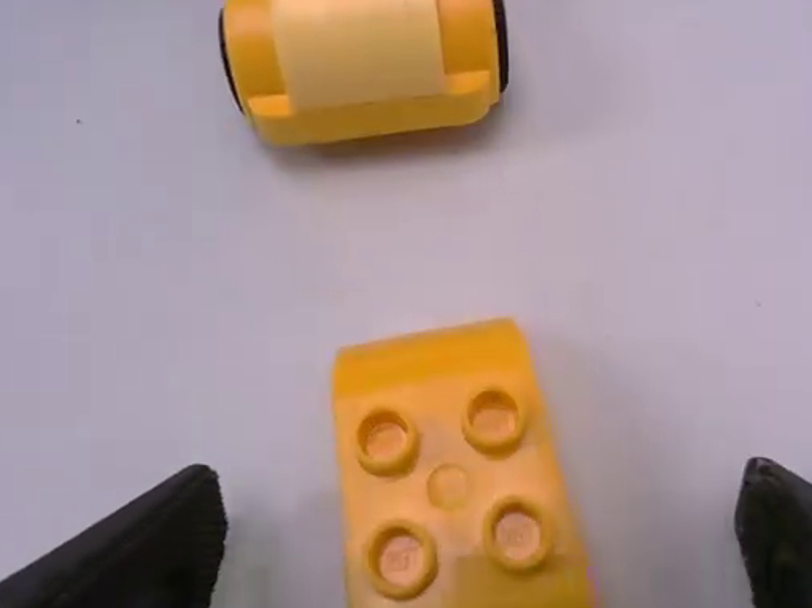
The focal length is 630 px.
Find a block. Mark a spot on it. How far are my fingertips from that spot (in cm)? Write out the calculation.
Where the fingertips would meet: pixel (478, 497), depth ≈ 9.5 cm
Block: pixel (460, 491), depth ≈ 8.5 cm
Forward = object depth − fingertip depth = 8.5 − 9.5 = -1.0 cm
Right of the fingertips ≈ -0.3 cm
Down from the fingertips ≈ -0.5 cm
Distance = √(forward² + right² + down²) = √((-1.0)² + (-0.3)² + (-0.5)²) = 1.2 cm
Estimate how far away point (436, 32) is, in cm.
12.1
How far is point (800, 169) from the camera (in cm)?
14.2
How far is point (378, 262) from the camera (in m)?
0.133
